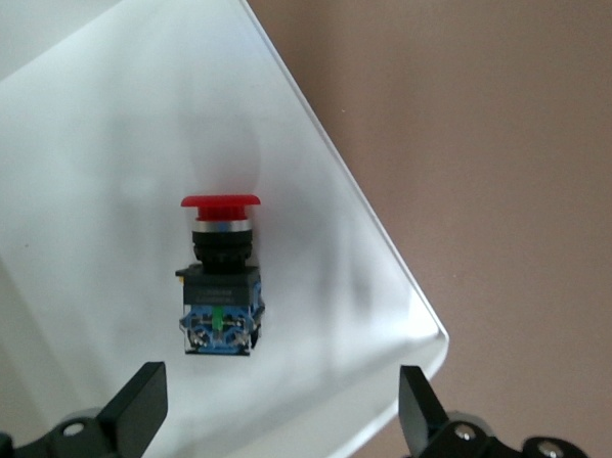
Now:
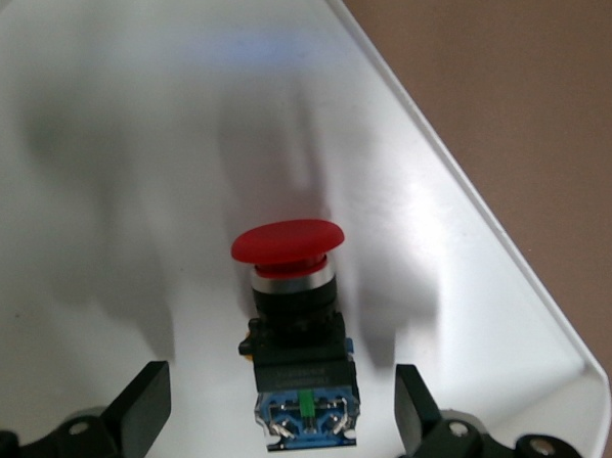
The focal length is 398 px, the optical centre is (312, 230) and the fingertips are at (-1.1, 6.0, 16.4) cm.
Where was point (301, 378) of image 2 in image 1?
[214, 296]
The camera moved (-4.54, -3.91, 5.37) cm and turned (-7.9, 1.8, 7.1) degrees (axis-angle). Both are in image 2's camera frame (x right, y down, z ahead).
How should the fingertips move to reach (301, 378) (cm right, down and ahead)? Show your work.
Same point in image 1: (214, 296)
Lens distortion: small
Without the rotation = (214, 296) rotated by (7.9, -1.8, -7.1) degrees = (208, 253)
Parallax in y = 253 - 378 = -125 px
Pixels from centre = 253 - 230 = 23 px
Depth = (focal length * move down - pixels from centre * move ahead) / parallax = (398 * (-3.91) - 23 * 5.37) / (-125) = (-1556.18 - 123.51) / (-125) = -1679.69 / (-125) = 13.4 cm
Right of the camera = (x - centre x) * depth / focal length = (301 - 312) * 13.4 / 398 = -0.4 cm
Down from the camera = (y - centre y) * depth / focal length = (378 - 230) * 13.4 / 398 = 5.0 cm
Offset = (right, down, depth) - fingertips = (-0.4, 5.0, 13.4) - (-1.1, 6.0, 16.4) = (0.7, -1.0, -3.0) cm
Between the fingers? maybe
